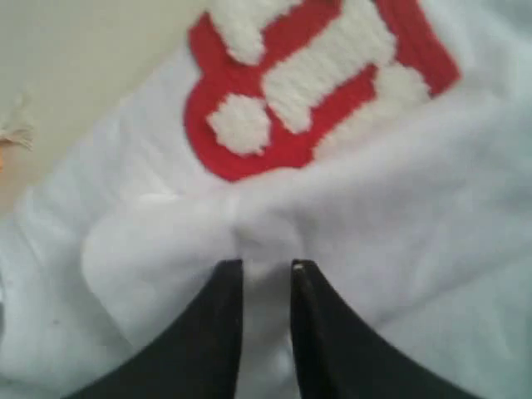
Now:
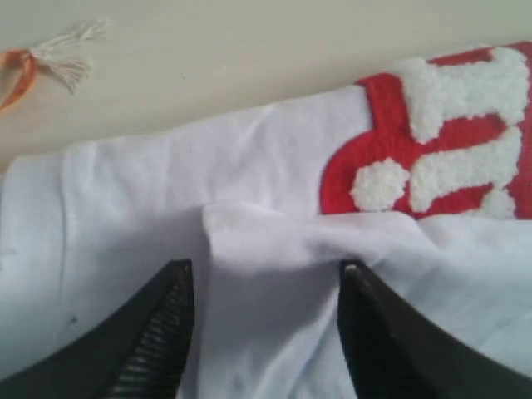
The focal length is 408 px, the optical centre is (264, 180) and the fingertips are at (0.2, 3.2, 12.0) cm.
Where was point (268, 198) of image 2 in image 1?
[155, 179]
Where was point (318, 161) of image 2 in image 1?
[175, 128]
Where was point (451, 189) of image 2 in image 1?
[322, 93]
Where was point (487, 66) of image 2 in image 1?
out of view
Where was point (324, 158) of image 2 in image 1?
[178, 123]
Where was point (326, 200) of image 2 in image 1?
[201, 160]
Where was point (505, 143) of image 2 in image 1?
[351, 15]
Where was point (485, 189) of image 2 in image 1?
[368, 74]
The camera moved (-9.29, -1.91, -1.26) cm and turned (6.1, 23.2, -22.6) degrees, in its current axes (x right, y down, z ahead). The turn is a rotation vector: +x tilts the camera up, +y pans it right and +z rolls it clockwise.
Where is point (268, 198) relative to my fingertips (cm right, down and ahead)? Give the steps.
Same point in image 1: (155, 179)
Lens distortion: small
With the camera's turn undone = (155, 179) rotated by (-6.1, -23.2, 22.6) degrees = (-49, 138)
Parallax in x = -49 − 268 = -317 px
Pixels from centre = -49 − 264 = -313 px
Depth = (focal length × move right − pixels from centre × move ahead) ÷ parallax = (408 × (-9.29) − (-313) × (-1.26)) ÷ (-317) = (-3790.32 − 394.38) ÷ (-317) = -4184.7 ÷ (-317) = 13.2 cm
Right of the camera = (x − centre x) × depth ÷ focal length = (268 − 264) × 13.2 ÷ 408 = 0.1 cm
Down from the camera = (y − centre y) × depth ÷ focal length = (198 − 180) × 13.2 ÷ 408 = 0.6 cm
Offset = (right, down, depth) − fingertips = (0.1, 0.6, 13.2) − (0.2, 3.2, 12.0) = (-0.1, -2.6, 1.2) cm
Is that point where the fingertips would close? no
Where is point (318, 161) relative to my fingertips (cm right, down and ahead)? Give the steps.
Same point in image 1: (175, 128)
Lens distortion: small
With the camera's turn undone = (175, 128) rotated by (-6.1, -23.2, 22.6) degrees = (6, 94)
Parallax in x = 6 − 318 = -312 px
Pixels from centre = 6 − 264 = -258 px
Depth = (focal length × move right − pixels from centre × move ahead) ÷ parallax = (408 × (-9.29) − (-258) × (-1.26)) ÷ (-312) = (-3790.32 − 325.08) ÷ (-312) = -4115.4 ÷ (-312) = 13.2 cm
Right of the camera = (x − centre x) × depth ÷ focal length = (318 − 264) × 13.2 ÷ 408 = 1.7 cm
Down from the camera = (y − centre y) × depth ÷ focal length = (161 − 180) × 13.2 ÷ 408 = -0.6 cm
Offset = (right, down, depth) − fingertips = (1.7, -0.6, 13.2) − (0.2, 3.2, 12.0) = (1.5, -3.8, 1.2) cm
Is that point where the fingertips would close? no
